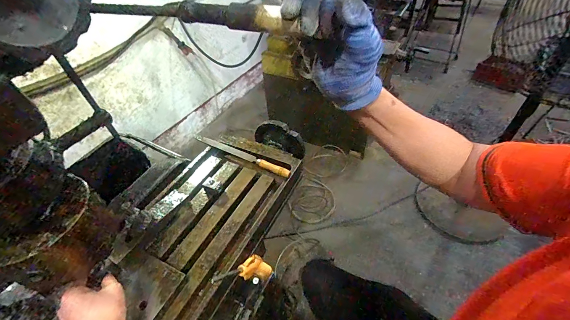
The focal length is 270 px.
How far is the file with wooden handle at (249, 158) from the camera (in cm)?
65.5
